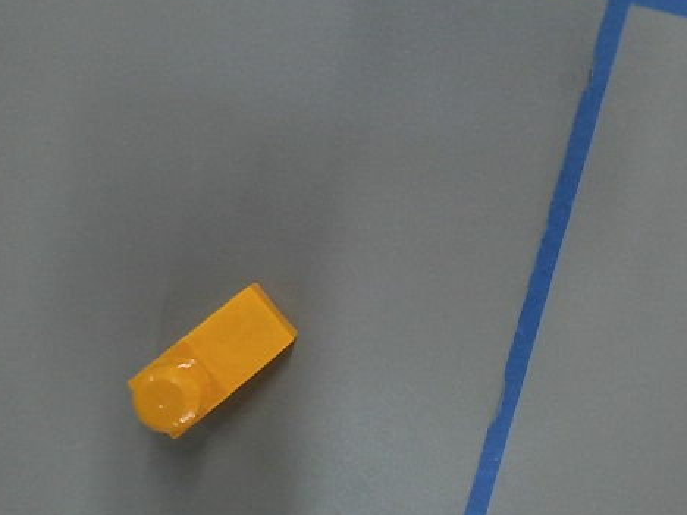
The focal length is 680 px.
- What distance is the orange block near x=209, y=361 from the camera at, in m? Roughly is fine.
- About 0.28 m.
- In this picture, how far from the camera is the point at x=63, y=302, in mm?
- About 317 mm.
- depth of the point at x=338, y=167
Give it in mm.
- About 311 mm.
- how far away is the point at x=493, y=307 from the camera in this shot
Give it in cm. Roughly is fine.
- About 31 cm.
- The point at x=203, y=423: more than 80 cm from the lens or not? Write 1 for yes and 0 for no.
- 0
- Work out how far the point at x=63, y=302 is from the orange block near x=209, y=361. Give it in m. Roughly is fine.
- About 0.08 m.
